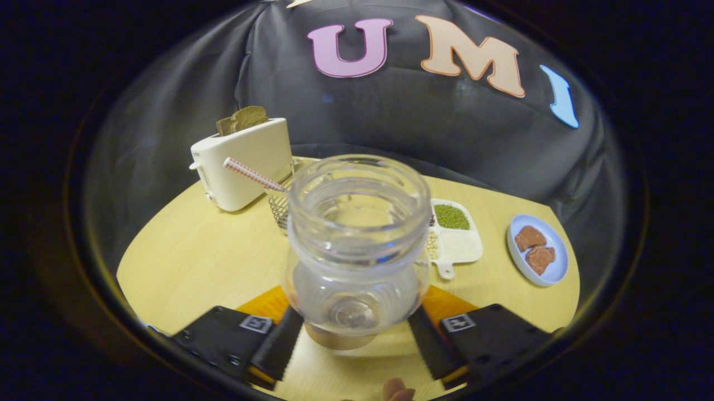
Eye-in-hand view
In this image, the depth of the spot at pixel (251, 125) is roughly 0.312 meters.
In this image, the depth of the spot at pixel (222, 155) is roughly 0.241 meters.
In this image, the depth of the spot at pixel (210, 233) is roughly 0.270 meters.
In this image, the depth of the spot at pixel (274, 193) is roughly 0.213 meters.
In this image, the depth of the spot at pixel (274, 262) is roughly 0.233 meters.
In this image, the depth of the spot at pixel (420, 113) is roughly 0.471 meters.
